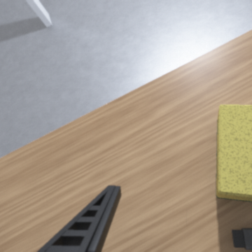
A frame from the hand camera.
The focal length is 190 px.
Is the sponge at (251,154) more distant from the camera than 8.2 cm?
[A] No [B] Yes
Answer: [B] Yes
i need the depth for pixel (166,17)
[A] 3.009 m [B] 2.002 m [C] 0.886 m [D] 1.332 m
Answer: [D] 1.332 m
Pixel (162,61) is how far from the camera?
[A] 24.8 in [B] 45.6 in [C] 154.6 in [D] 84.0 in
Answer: [B] 45.6 in
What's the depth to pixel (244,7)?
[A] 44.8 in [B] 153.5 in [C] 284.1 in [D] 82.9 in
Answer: [A] 44.8 in
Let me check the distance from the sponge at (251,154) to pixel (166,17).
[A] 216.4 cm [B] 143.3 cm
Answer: [B] 143.3 cm
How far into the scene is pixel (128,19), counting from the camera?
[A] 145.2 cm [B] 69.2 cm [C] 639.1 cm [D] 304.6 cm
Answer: [A] 145.2 cm
